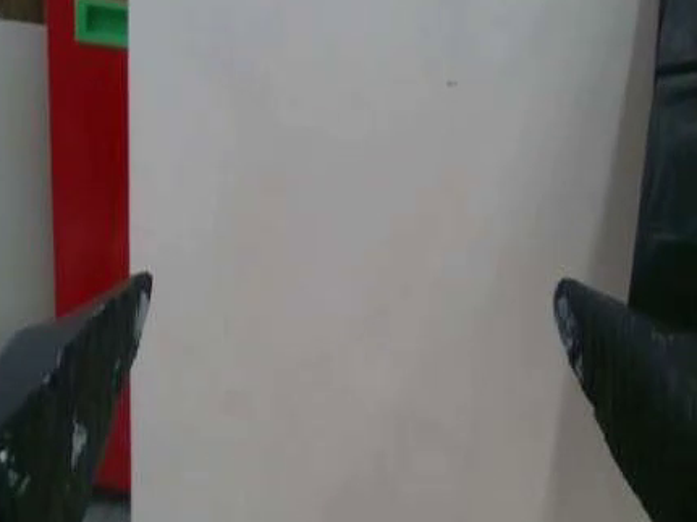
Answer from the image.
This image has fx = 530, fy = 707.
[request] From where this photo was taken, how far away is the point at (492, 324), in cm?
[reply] Approx. 46 cm.
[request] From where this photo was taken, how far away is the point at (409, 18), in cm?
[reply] Approx. 43 cm.
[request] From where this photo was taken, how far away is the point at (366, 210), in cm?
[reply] Approx. 46 cm.
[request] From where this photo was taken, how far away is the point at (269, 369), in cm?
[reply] Approx. 49 cm.
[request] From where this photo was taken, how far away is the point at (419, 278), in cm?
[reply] Approx. 46 cm.
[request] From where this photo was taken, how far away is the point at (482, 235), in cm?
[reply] Approx. 45 cm.
